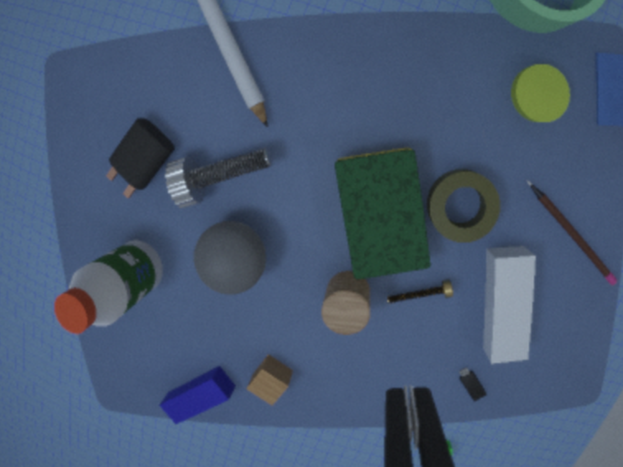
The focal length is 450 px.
Euclidean distance the bolt at (422, 292) to the cube at (269, 380) - 14.9 centimeters
the cube at (269, 380) observed depth - 37.5 centimeters
true distance the ball at (229, 258) to the spot at (543, 311) - 26.8 centimeters
